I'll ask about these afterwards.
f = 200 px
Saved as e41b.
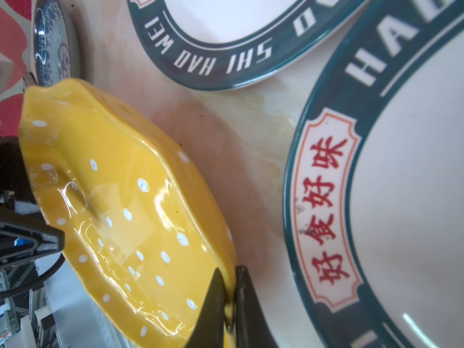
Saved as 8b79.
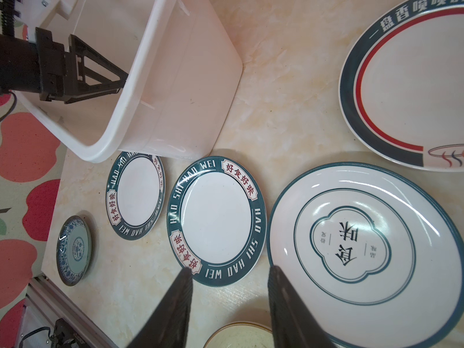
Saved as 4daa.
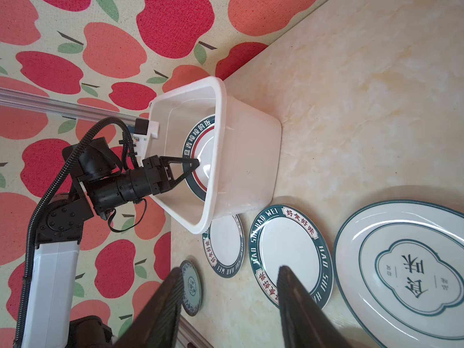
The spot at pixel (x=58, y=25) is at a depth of 386mm.
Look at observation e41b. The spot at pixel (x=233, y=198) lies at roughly 125mm from the camera.
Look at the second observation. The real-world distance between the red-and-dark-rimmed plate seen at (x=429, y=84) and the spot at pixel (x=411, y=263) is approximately 180mm.
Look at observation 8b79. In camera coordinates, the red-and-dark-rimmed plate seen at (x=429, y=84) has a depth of 211mm.
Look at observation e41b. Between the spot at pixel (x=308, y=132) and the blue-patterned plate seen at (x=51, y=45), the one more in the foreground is the spot at pixel (x=308, y=132).
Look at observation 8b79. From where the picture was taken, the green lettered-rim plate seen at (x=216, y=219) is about 316mm away.
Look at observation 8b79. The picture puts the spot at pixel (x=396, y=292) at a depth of 206mm.
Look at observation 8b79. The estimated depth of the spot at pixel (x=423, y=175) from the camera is 209mm.
